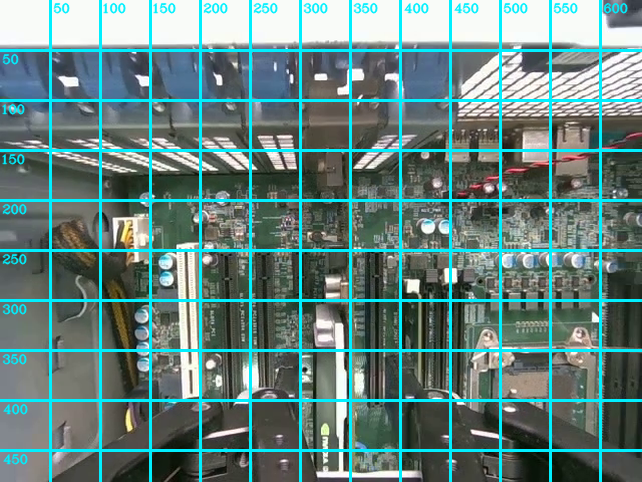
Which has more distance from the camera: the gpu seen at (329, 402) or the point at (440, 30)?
The gpu seen at (329, 402).
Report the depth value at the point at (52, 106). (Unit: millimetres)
107 millimetres.
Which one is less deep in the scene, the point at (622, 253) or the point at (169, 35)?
The point at (169, 35).
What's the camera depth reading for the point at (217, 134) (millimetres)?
122 millimetres.
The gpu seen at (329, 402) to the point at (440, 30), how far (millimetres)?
130 millimetres.
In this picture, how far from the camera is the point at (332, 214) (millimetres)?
223 millimetres.
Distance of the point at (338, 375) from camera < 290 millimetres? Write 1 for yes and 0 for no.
1
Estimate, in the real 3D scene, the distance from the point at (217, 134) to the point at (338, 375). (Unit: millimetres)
98 millimetres.
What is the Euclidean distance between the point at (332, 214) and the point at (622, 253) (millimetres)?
172 millimetres.
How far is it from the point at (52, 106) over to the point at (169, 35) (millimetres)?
59 millimetres.
